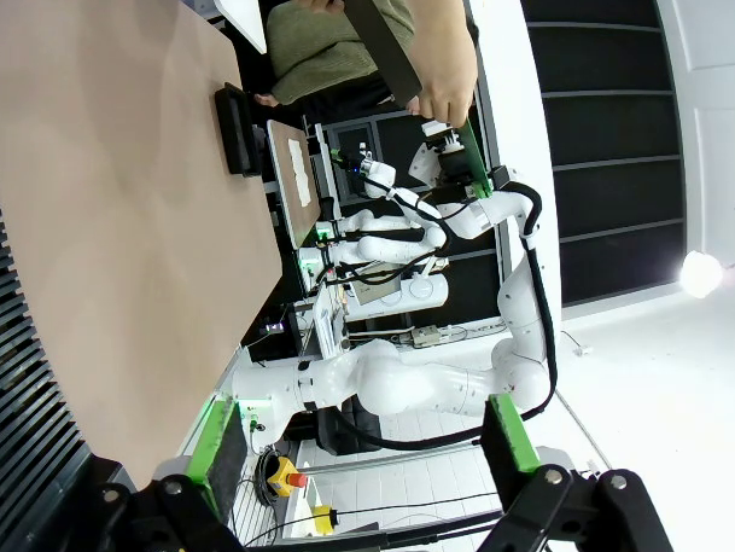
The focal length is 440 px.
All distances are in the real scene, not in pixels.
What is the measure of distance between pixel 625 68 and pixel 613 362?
3.459m

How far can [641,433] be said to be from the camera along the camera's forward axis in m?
2.895

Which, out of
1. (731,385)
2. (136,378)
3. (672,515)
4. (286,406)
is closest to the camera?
(136,378)

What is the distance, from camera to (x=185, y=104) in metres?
0.598

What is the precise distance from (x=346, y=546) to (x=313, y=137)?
4295 mm

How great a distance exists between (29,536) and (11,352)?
0.369ft

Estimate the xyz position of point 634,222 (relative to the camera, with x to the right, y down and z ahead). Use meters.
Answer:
(3.369, -0.685, 4.792)

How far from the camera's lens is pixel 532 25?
4083 mm

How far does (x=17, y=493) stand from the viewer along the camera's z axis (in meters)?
0.166

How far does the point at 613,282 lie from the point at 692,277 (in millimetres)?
2671

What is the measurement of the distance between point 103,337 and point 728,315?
5.870m

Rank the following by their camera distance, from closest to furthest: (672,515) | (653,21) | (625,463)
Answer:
(672,515)
(625,463)
(653,21)

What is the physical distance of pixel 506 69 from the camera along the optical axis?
411.4 cm

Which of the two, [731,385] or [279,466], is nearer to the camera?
[279,466]

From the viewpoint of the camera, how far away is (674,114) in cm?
436.5

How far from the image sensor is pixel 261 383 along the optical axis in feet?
3.082

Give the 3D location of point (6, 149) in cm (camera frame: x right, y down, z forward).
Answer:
(-26.3, -9.4, 23.1)

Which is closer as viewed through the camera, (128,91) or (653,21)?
(128,91)

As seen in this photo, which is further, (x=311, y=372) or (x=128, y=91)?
(x=311, y=372)

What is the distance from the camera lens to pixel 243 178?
851 millimetres

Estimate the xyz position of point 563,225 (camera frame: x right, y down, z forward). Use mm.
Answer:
(2310, -606, 4798)

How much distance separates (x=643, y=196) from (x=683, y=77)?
1.674 metres

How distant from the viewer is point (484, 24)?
3.953 m
